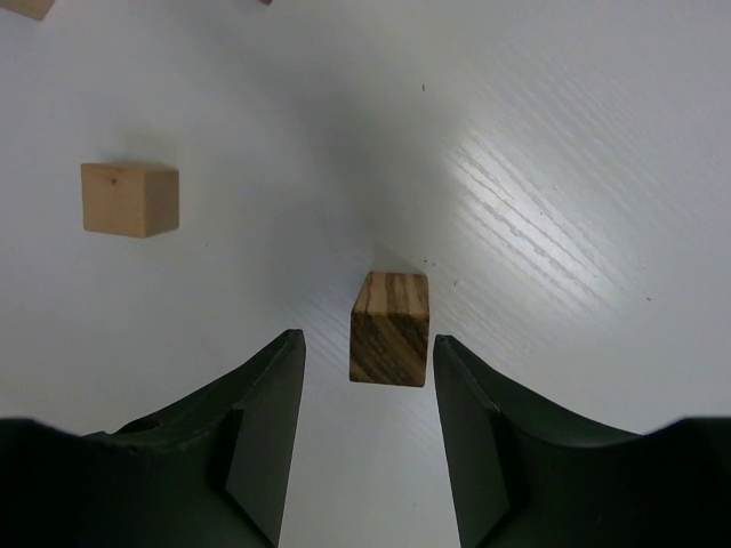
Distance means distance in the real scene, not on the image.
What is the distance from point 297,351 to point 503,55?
0.151 meters

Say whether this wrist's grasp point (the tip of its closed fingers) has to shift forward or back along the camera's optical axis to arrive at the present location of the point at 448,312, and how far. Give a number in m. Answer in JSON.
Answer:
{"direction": "forward", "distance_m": 0.074}

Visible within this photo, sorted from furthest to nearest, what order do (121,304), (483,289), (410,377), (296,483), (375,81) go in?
(296,483) > (121,304) > (483,289) > (375,81) > (410,377)

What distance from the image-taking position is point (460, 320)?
0.223m

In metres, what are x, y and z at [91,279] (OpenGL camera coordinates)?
(-0.150, 0.000, -0.236)

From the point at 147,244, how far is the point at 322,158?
101 mm

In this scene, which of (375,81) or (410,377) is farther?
(375,81)

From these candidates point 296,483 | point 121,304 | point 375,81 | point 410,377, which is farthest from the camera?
point 296,483

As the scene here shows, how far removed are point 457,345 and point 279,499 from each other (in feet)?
0.203

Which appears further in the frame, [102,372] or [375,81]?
[102,372]

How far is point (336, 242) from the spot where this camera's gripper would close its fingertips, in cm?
8.2

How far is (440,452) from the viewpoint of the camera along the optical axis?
245 mm

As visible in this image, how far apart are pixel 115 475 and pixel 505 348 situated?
203mm

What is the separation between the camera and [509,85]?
0.193 m

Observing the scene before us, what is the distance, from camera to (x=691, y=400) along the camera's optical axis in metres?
0.223

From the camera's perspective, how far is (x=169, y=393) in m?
0.251

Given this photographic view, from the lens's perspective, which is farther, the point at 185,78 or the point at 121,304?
the point at 121,304

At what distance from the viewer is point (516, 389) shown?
0.310 feet

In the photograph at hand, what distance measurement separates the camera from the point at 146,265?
0.759 feet

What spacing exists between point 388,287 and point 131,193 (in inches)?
4.63

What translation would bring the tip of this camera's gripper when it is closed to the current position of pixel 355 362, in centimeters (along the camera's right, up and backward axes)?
(-0.4, -1.0, -2.1)

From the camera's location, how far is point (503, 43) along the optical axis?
18.9cm

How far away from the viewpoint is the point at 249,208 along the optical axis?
218 mm

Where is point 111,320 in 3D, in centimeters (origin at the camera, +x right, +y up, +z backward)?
(-14.2, -2.2, -24.2)

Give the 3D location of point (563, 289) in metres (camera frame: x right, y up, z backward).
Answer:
(0.091, -0.005, -0.214)

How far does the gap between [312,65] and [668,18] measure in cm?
14.9

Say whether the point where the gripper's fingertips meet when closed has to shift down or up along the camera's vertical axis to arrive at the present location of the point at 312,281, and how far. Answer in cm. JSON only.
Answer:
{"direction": "up", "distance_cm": 2.1}
